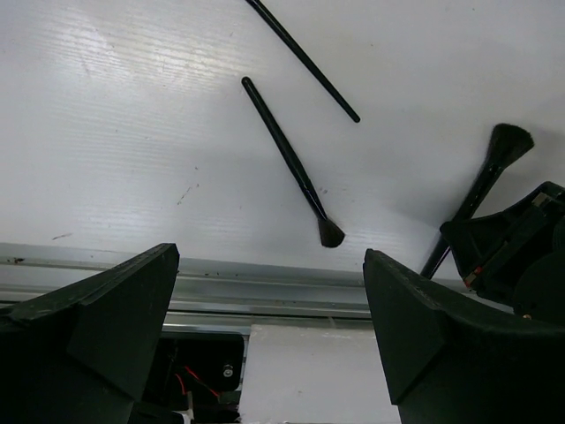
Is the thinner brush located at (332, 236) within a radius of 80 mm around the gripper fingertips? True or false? False
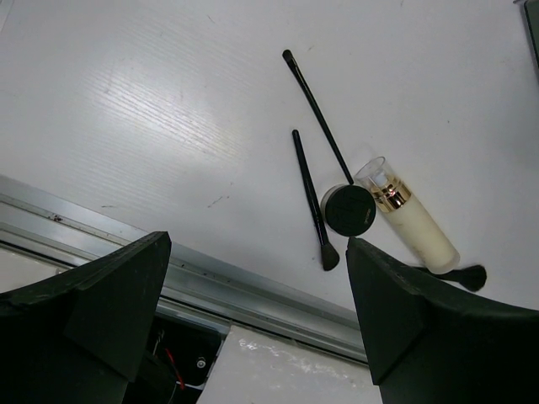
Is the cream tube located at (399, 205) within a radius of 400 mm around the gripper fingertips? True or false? True
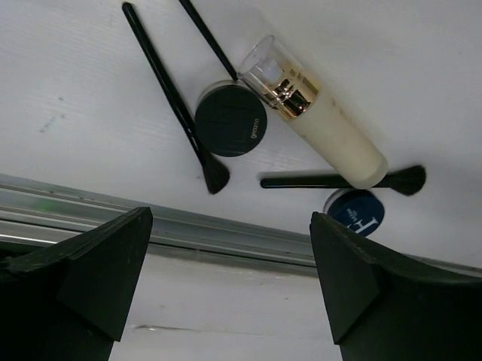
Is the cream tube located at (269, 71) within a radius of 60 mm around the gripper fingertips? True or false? False
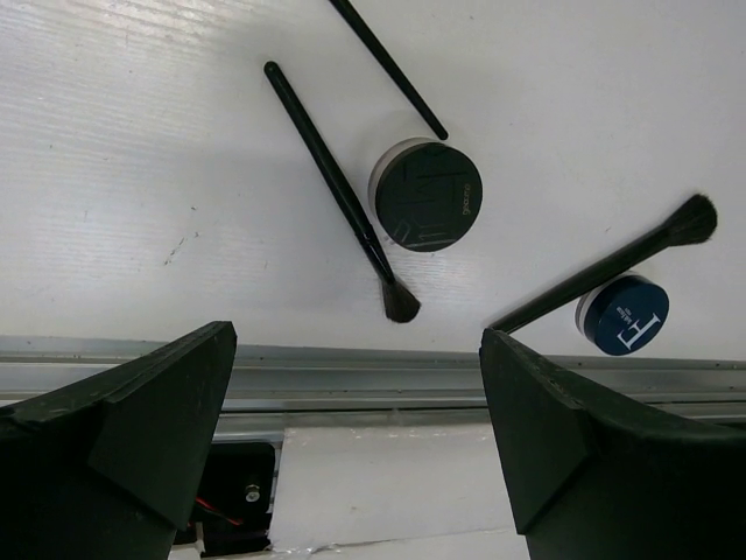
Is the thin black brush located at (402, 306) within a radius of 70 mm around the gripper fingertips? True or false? False
